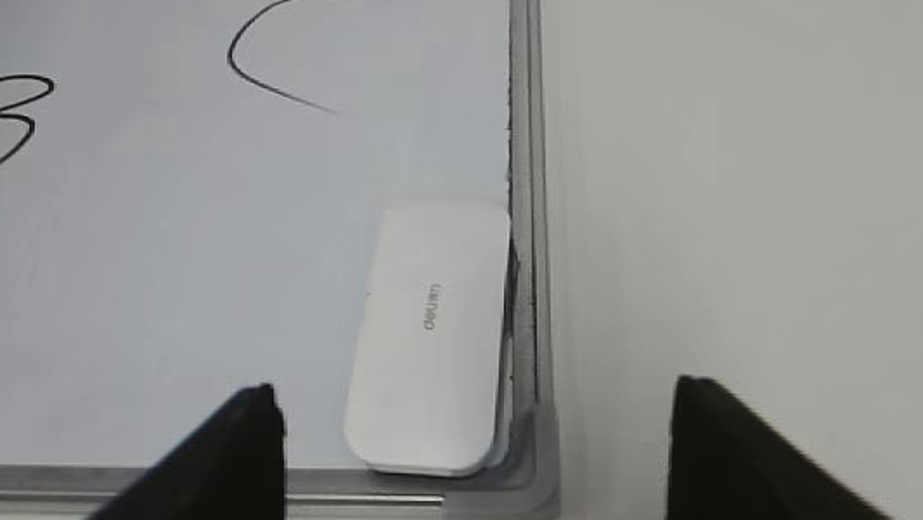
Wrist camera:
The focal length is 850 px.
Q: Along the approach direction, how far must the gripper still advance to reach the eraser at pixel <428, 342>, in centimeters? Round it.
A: ~20 centimeters.
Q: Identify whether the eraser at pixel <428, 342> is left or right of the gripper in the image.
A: Left.
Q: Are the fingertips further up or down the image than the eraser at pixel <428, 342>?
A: In the image, the fingertips appear further down.
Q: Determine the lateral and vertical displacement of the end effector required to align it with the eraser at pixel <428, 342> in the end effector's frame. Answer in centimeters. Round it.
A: Left by 1 centimeter / down by 10 centimeters.
